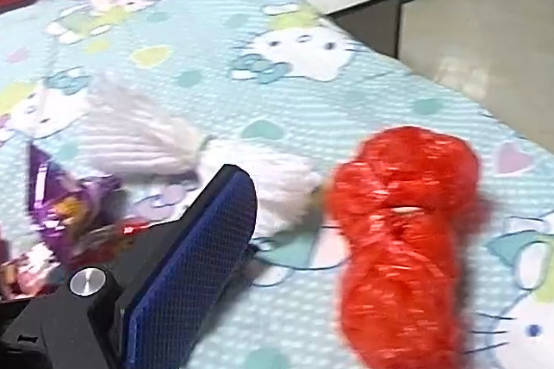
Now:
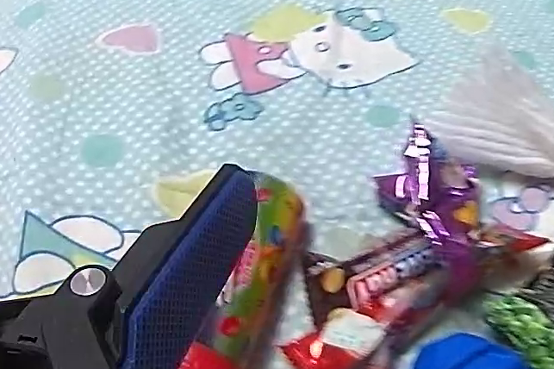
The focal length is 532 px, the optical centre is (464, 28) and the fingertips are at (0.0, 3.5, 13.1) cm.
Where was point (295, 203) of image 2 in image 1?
out of view
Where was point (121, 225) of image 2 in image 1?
out of view
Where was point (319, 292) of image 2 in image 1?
[5, 285]
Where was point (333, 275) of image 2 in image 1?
[9, 270]
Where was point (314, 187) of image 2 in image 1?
[15, 215]
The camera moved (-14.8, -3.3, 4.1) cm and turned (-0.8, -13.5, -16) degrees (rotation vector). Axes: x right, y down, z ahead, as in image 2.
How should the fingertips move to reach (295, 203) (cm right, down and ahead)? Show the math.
Match in image 1: out of view, so can't triangulate
Depth by eye: about 18.3 cm
Right of the camera: about -6.3 cm
Down from the camera: about 6.5 cm
From the fingertips = (right, down, depth) - fingertips = (-6.3, 6.5, 18.3) - (0.0, 3.5, 13.1) = (-6.3, 3.0, 5.2) cm
Between the fingers? no
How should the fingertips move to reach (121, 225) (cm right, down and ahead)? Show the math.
Match in image 1: out of view, so can't triangulate
Depth by eye: about 16.6 cm
Right of the camera: about -13.4 cm
Down from the camera: about 7.7 cm
From the fingertips = (right, down, depth) - fingertips = (-13.4, 7.7, 16.6) - (0.0, 3.5, 13.1) = (-13.4, 4.2, 3.5) cm
Between the fingers? no
